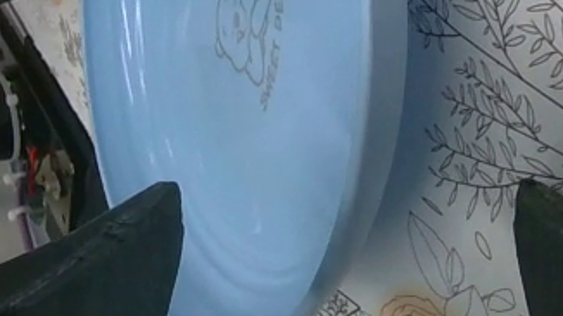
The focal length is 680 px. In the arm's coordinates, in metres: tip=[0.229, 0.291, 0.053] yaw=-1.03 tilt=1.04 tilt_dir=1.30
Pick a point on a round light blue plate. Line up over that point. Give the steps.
Round light blue plate: at (247, 42)
Going straight down, the gripper lands at: (467, 164)
Gap right in the image ≈ -0.088 m
Gap up in the image ≈ 0.026 m
Image right, in the arm's axes = (cos(yaw), sin(yaw)) = (cos(-1.03), sin(-1.03)) = (0.515, -0.857)
Image up, in the arm's axes = (-sin(yaw), cos(yaw)) = (0.857, 0.515)
Move = gap right · image right + gap up · image up = -0.088 · (0.515, -0.857) + 0.026 · (0.857, 0.515) = (-0.023, 0.089) m
Target = tip + move = (0.229, 0.291) + (-0.023, 0.089) = (0.206, 0.380) m
Length of the move = √((-0.023)² + 0.089²) = 0.092 m
Lined up to begin with (within 0.02 m)? 0.092 ≥ 0.02, so no
